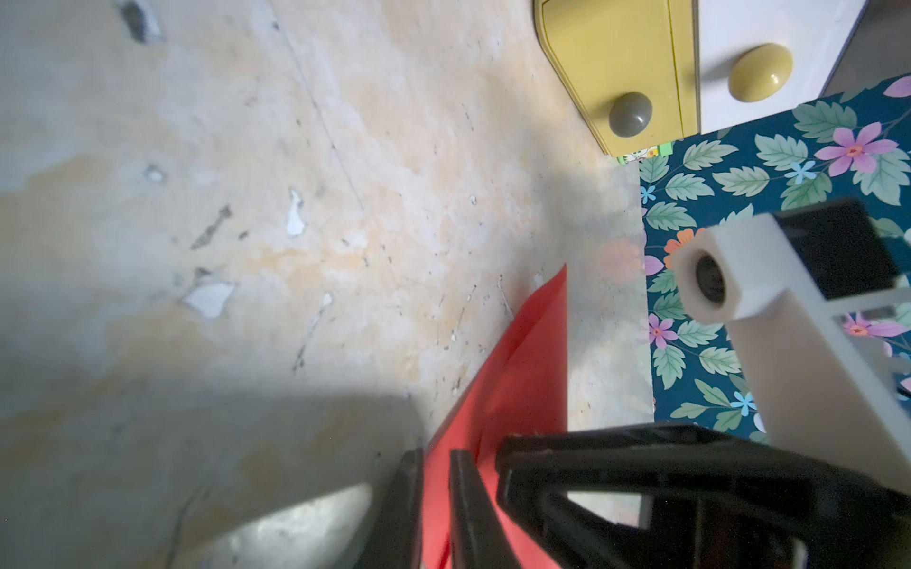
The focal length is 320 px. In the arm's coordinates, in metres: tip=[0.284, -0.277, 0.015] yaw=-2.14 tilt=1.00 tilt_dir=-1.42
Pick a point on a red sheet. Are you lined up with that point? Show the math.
Red sheet: pixel (514, 399)
Where the gripper would land if lowered straight down: (429, 459)
Gap right in the picture ≈ 0.048 m
Gap up in the picture ≈ 0.010 m
Picture right, in the arm's axes = (cos(yaw), sin(yaw)) = (cos(-2.14), sin(-2.14)) = (-0.539, -0.842)
Picture up, in the arm's axes = (-sin(yaw), cos(yaw)) = (0.842, -0.539)
Move = gap right * picture right + gap up * picture up = 0.048 * (-0.539, -0.842) + 0.010 * (0.842, -0.539) = (-0.017, -0.046) m
Goal = tip + move = (0.284, -0.277) + (-0.017, -0.046) = (0.267, -0.323) m
Distance to move = sqrt((-0.017)^2 + (-0.046)^2) = 0.049 m
Lined up (within 0.02 m)? 0.049 >= 0.02, so no
